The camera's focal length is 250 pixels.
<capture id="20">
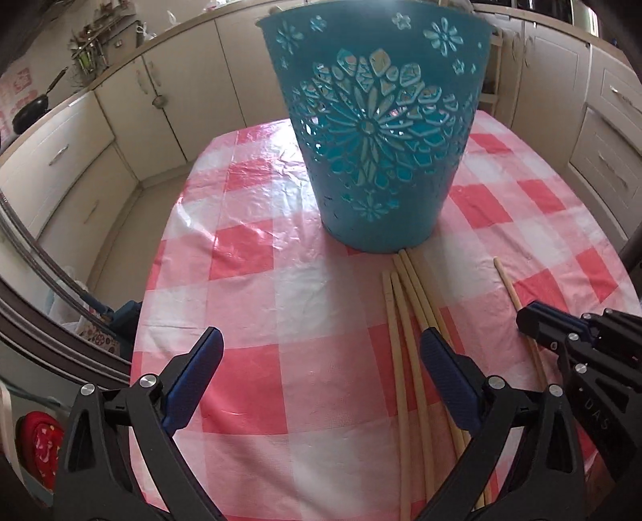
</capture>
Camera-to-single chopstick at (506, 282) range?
14.5 centimeters

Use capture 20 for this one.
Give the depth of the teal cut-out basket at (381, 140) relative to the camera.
10.1 centimeters

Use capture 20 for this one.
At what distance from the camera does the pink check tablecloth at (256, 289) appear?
17.2 centimeters

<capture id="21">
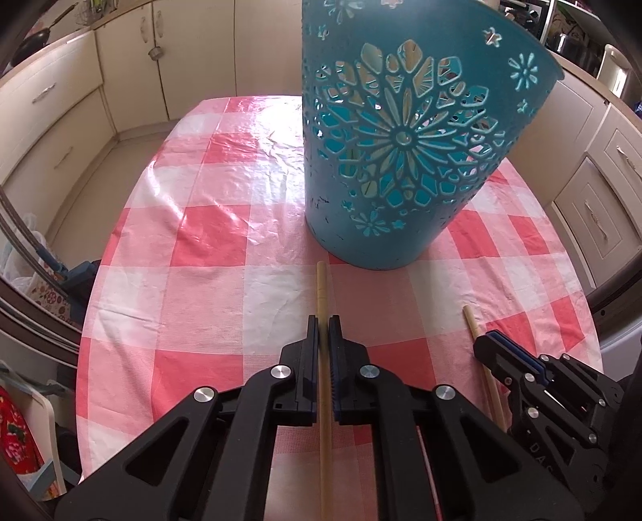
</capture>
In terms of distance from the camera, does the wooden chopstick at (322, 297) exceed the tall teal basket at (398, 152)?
Yes

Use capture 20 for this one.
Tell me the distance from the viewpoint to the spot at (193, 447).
10.3 centimeters

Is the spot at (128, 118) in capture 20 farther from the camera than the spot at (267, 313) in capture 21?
Yes

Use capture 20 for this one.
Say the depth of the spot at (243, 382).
13.1 centimeters

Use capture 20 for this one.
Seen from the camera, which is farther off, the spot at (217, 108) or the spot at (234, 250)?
The spot at (217, 108)

